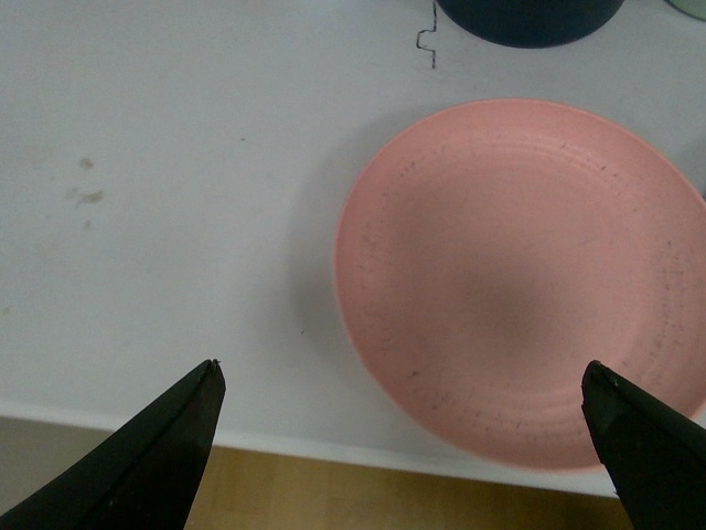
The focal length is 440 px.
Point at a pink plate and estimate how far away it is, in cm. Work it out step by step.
Position in the image: (525, 282)
Edges: (520, 99), (520, 466)
Span in the image = 466 - 99 = 367 px
Actual span ≈ 22.1 cm
Depth = focal length · actual span / span in the image = 440 · 22.1 / 367 = 26.5 cm
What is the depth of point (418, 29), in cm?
35.5
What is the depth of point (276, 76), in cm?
34.4
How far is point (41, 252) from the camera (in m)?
0.298
